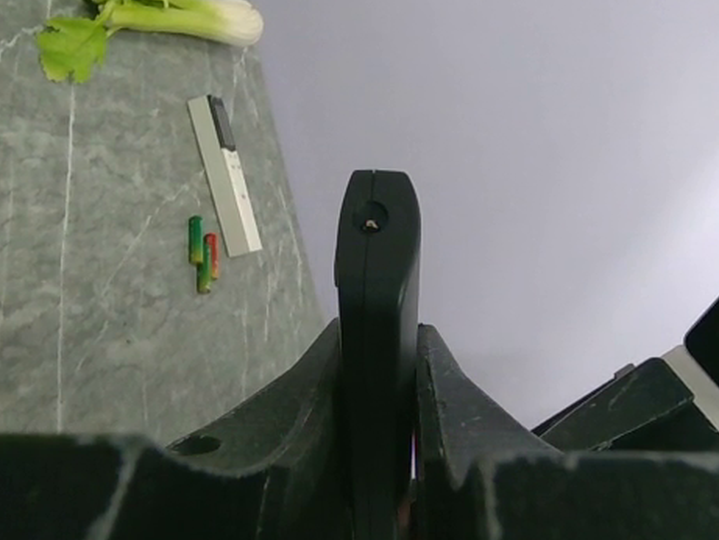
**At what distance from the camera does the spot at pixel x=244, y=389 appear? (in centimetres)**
55.9 centimetres

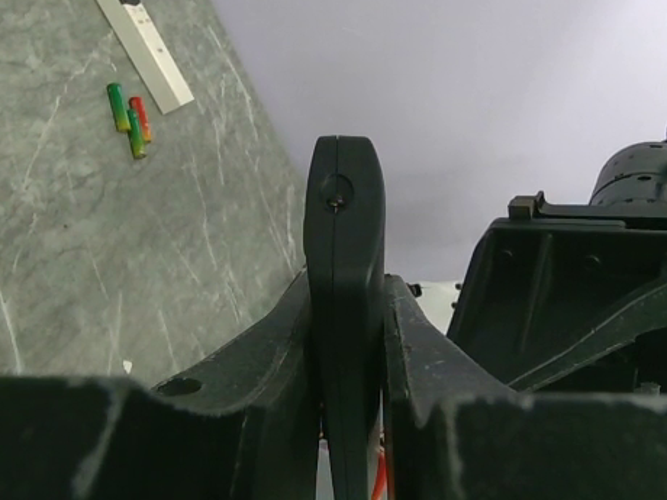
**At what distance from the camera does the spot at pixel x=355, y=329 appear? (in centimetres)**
9.6 centimetres

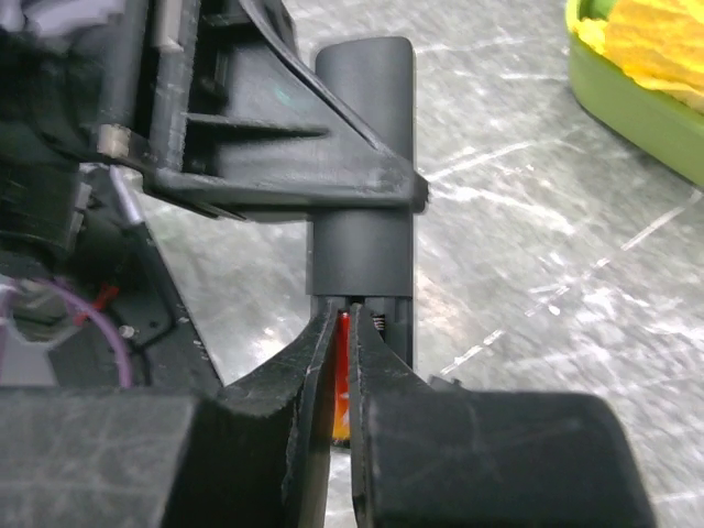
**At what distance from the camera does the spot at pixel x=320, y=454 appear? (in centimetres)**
8.2 centimetres

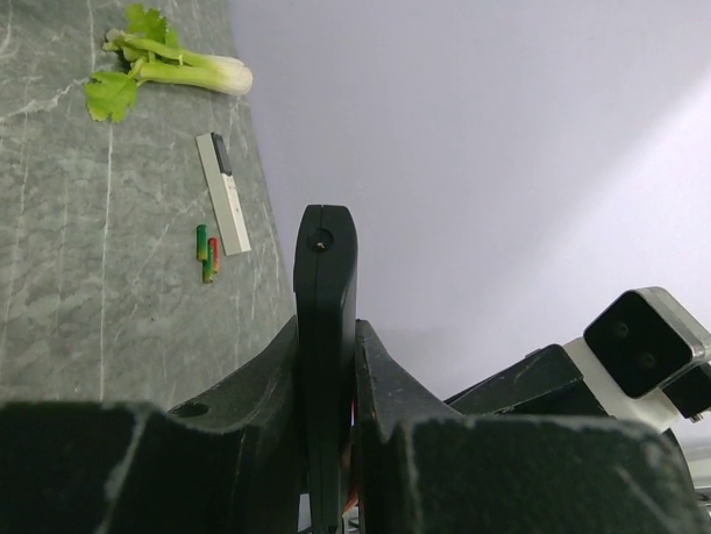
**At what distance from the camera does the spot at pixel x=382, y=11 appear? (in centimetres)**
78.9 centimetres

